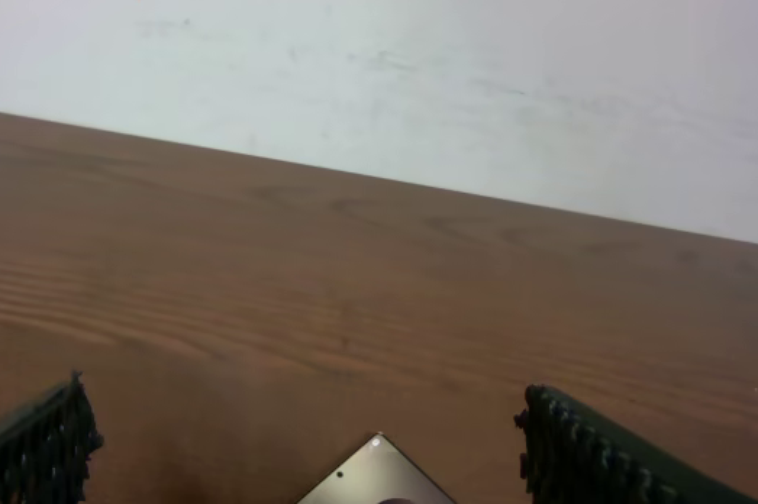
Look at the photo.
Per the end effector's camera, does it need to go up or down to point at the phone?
Down, in its own frame.
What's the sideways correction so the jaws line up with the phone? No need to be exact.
Estimate: 31 millimeters right.
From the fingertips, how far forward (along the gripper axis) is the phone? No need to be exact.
About 100 millimeters.
